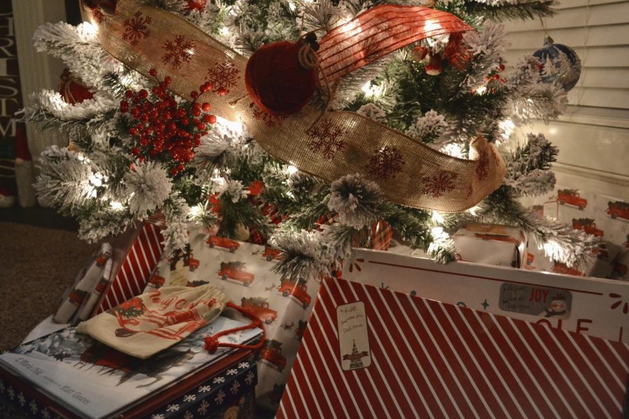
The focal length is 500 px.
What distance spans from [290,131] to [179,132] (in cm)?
19

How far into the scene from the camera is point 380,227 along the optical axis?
1.07 meters

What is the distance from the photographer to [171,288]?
106 centimetres

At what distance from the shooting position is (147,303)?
1.01 m

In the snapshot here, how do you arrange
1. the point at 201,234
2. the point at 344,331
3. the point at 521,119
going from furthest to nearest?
1. the point at 201,234
2. the point at 521,119
3. the point at 344,331

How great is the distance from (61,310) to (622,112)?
1474mm

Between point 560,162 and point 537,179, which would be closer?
point 537,179

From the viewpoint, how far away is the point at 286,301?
3.35 feet

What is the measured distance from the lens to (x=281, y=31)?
913mm

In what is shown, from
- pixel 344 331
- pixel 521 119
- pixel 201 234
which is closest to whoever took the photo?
pixel 344 331

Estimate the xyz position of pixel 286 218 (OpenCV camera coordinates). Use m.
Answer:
(-0.06, 0.02, 1.02)

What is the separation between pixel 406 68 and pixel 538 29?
709 millimetres

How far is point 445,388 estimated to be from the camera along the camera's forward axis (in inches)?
29.5

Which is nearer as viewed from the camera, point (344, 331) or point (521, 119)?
point (344, 331)

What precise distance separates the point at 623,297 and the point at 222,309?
2.31 feet

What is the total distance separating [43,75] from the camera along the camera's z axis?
2.57m

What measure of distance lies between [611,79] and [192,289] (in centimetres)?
110

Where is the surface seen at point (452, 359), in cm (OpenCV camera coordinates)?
(21, 22, 75)

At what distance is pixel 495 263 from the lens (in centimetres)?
94

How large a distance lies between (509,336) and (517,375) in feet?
0.18

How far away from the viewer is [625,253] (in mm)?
1012

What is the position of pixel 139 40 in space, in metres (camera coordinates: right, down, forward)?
(-0.31, -0.30, 0.89)
